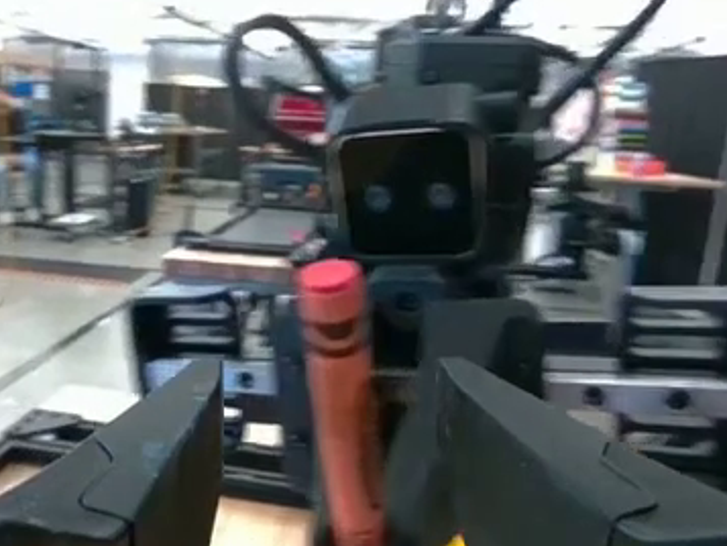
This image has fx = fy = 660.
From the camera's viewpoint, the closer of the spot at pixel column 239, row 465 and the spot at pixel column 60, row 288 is the spot at pixel column 239, row 465.
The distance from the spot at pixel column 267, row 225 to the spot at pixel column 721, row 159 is 2.8 m.
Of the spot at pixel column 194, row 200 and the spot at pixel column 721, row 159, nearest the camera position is the spot at pixel column 721, row 159.
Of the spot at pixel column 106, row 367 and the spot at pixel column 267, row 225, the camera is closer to the spot at pixel column 267, row 225.
